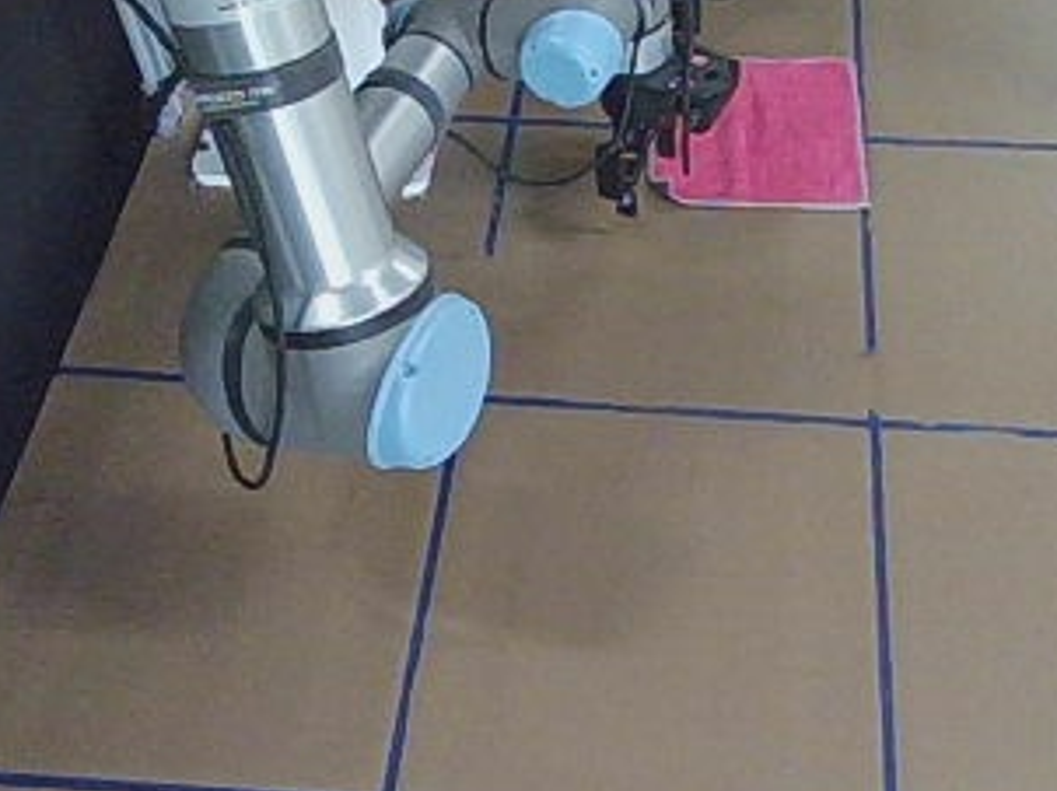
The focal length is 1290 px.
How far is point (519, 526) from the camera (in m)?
1.172
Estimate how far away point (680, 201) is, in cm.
140.5
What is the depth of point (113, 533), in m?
1.166
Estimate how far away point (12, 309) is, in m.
1.365
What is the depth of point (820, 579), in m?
1.141
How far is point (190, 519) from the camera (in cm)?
117.9
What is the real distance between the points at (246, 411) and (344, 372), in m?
0.100
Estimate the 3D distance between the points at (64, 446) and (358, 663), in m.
0.378
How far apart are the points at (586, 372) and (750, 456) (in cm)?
18.6
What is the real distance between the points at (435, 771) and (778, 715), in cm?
28.3
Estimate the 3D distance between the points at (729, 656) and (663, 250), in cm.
46.8
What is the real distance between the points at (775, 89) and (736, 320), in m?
0.360
